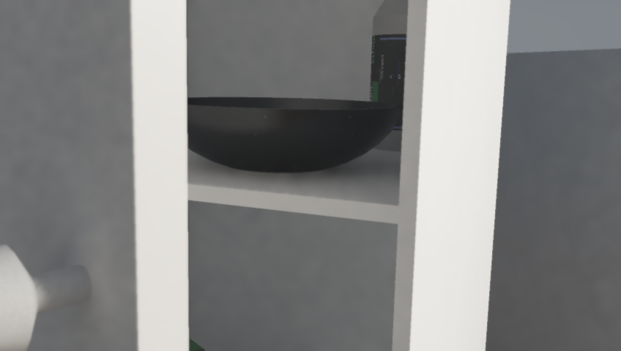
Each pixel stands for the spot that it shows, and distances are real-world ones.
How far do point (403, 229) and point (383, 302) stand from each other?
0.350 metres

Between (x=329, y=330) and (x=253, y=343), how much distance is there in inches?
3.52

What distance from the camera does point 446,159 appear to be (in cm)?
31.1

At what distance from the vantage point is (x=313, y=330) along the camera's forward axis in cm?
63.1

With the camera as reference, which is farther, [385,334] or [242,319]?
[242,319]

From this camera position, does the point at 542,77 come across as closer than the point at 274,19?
No

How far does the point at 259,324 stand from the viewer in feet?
2.145

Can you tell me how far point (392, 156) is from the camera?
0.421 m

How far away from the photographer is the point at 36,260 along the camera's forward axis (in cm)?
19.3

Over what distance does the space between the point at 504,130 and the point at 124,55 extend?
1277 mm

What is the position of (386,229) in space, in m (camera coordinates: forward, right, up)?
(0.586, 0.070, -0.051)

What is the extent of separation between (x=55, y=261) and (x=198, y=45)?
1.578ft

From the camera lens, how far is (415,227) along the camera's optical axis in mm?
260

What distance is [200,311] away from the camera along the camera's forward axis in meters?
0.680

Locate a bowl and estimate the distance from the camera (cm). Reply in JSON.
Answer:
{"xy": [285, 131], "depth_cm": 30.2}

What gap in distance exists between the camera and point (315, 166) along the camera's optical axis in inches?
13.13

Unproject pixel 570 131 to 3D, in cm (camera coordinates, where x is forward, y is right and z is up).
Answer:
(114.0, 46.8, 7.9)

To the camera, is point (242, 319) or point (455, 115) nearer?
point (455, 115)
